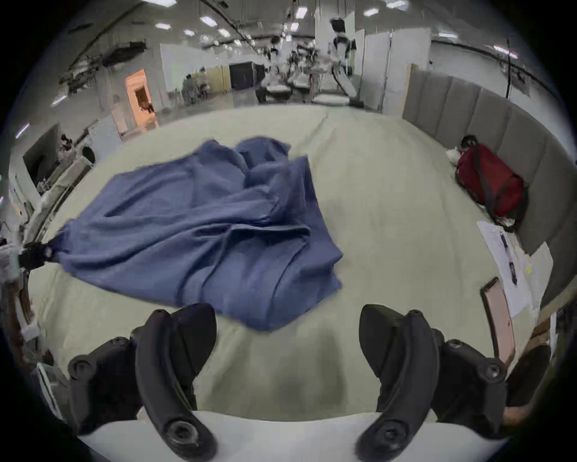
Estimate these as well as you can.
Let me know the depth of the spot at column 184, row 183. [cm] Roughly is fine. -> 25 cm or so.
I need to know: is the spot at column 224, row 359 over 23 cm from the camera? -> Nope
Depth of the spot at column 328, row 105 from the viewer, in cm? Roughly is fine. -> Approximately 174 cm.
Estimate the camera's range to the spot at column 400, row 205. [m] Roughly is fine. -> Its depth is about 0.23 m.
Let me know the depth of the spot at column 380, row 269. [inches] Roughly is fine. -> Looks like 6 in.
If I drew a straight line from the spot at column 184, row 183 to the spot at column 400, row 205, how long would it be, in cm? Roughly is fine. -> ~35 cm
